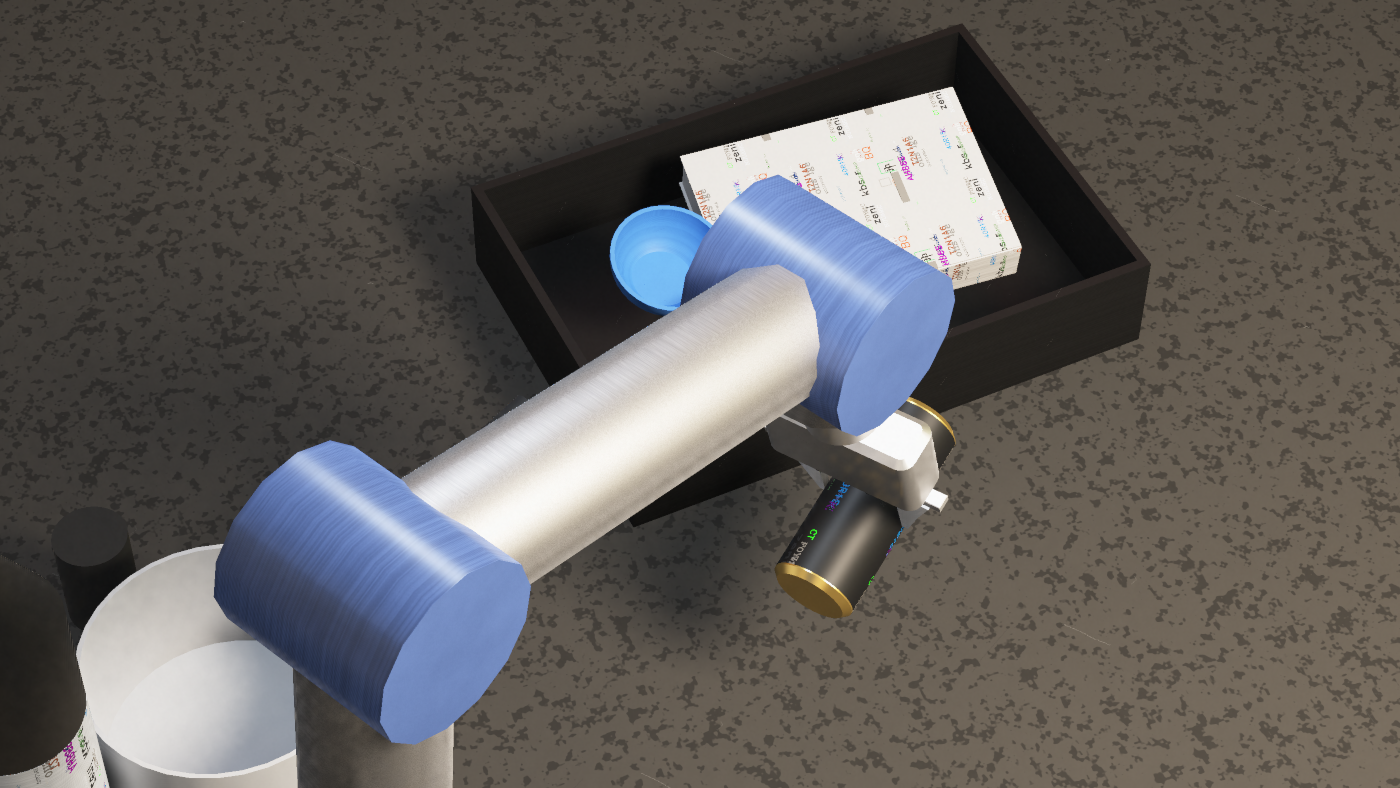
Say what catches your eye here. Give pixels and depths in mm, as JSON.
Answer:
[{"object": "bowl", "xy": [656, 255], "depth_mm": 2114}]

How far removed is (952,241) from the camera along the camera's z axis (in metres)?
2.12

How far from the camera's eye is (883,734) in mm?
1929

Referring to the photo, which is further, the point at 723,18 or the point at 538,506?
the point at 723,18

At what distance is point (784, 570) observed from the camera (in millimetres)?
1850

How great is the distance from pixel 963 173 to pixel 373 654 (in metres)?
0.85

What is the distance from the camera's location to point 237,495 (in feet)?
6.72

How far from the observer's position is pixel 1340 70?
2.32 metres

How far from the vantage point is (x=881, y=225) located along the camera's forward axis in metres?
2.12

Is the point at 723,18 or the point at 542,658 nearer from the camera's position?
the point at 542,658

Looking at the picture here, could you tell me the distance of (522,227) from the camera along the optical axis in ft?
7.12

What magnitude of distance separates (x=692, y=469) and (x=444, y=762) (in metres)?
0.19

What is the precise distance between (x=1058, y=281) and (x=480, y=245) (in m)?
0.40

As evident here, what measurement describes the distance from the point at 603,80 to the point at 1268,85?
1.602 feet

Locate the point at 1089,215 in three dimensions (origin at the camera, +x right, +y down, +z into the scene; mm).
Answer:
(265, -121, 2132)

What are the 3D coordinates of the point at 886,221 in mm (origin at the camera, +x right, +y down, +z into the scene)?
(126, -117, 2121)

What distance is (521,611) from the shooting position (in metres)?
1.47
